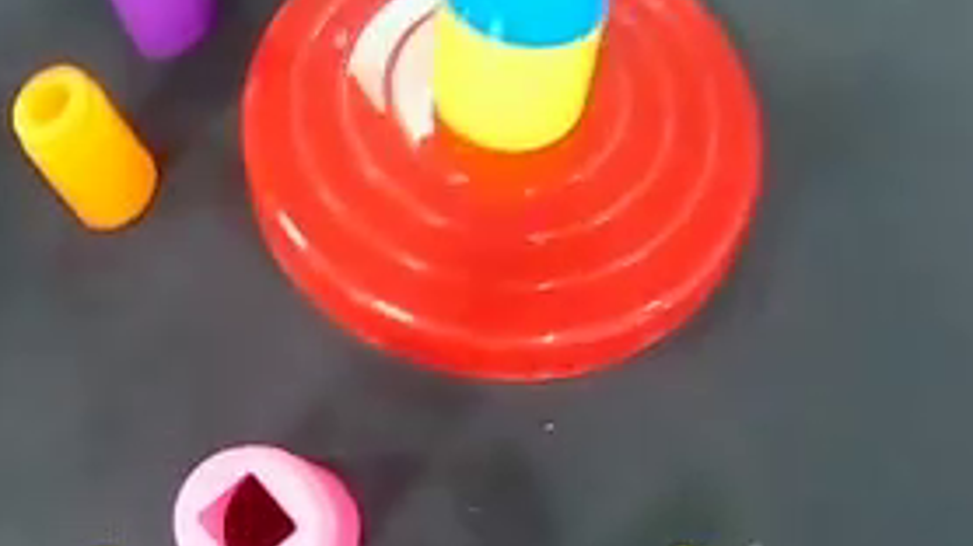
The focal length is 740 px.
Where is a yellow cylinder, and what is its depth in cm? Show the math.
Position in the image: (512, 99)
Edges: (437, 74), (586, 95)
Apparent size = sqrt((586 - 437)**2 + (95 - 74)**2) = 150 px
Real size ~ 4.2 cm
Depth = focal length * real size / apparent size = 740 * 4.2 / 150 = 20.7 cm
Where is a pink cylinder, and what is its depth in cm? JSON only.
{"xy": [264, 502], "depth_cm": 16.9}
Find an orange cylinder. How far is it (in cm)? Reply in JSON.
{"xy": [75, 138], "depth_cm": 19.4}
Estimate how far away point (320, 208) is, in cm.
21.0
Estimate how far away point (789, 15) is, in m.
0.263
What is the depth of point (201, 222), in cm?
23.6
